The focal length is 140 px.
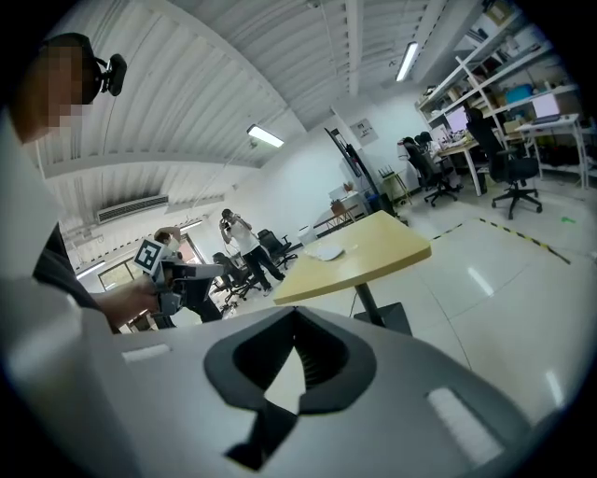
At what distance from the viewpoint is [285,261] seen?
11.601 feet

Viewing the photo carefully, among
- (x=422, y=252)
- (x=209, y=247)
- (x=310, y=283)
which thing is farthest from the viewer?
(x=209, y=247)

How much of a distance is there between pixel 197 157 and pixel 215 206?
3.171 metres

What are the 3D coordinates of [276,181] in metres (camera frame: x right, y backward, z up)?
(-0.604, -4.000, 1.646)

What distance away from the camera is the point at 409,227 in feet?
5.938

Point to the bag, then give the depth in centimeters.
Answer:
[326, 253], 65.7 centimeters

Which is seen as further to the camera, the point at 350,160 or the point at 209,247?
the point at 209,247

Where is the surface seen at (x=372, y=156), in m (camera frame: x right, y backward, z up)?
(1.808, -2.864, 1.928)

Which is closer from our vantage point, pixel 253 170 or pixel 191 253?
pixel 253 170

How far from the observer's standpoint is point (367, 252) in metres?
0.496

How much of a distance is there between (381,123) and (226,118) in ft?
11.006

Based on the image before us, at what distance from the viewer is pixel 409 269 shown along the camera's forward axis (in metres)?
1.157

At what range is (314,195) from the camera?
3.765 meters

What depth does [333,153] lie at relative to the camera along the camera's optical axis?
3275mm

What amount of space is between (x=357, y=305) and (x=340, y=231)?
2.522ft

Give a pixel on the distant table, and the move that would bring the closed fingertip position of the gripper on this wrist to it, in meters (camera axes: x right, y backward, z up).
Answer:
(382, 246), offset (0.320, -0.360, 0.020)

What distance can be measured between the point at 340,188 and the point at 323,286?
258.2 cm

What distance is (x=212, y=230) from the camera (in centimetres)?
533.6

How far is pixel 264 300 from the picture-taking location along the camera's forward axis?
2378 millimetres
